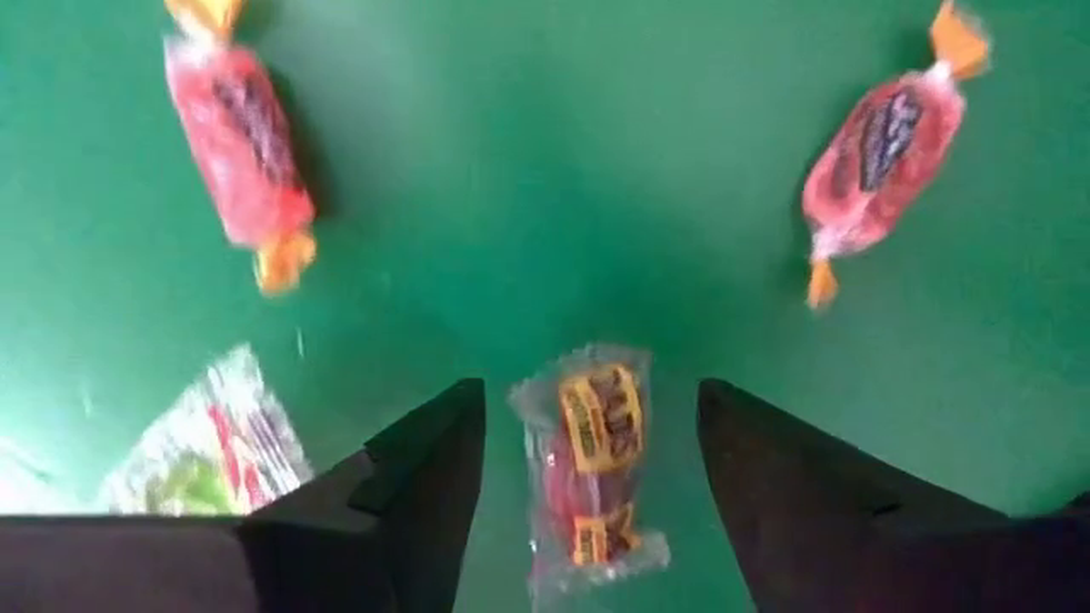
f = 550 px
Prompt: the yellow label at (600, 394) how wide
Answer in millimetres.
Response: 16 millimetres

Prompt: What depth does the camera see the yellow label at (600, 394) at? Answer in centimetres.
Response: 11.3 centimetres

